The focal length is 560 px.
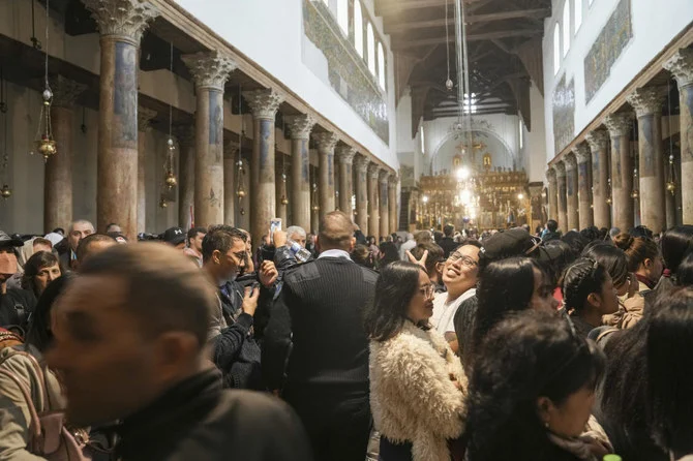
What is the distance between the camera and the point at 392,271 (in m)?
2.92

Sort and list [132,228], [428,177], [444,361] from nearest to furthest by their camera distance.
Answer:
[444,361] < [132,228] < [428,177]

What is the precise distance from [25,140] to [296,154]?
24.2ft

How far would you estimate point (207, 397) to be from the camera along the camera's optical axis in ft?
3.87

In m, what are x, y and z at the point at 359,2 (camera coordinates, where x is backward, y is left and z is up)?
(-24.20, -0.56, 9.91)

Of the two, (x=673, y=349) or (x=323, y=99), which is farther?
(x=323, y=99)

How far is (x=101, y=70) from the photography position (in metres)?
8.03

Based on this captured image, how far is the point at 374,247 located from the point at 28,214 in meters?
8.03

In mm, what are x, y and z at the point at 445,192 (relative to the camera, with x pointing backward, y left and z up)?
(-34938, -6194, 2367)

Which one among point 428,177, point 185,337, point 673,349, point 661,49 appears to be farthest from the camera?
point 428,177

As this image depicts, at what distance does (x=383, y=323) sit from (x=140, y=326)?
178cm

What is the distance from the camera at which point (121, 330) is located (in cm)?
113

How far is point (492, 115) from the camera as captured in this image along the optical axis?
47469 millimetres

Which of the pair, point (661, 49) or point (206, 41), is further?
point (661, 49)

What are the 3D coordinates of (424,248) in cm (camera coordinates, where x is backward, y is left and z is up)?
(-602, -84, -20)

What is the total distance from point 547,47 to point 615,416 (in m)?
31.6

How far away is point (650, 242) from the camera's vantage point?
4793mm

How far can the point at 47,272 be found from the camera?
4223 millimetres

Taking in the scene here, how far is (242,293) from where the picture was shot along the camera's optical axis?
4102 millimetres

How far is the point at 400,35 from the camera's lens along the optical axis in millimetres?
31906

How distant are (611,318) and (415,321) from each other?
1.13m

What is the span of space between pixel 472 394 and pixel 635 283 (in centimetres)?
322
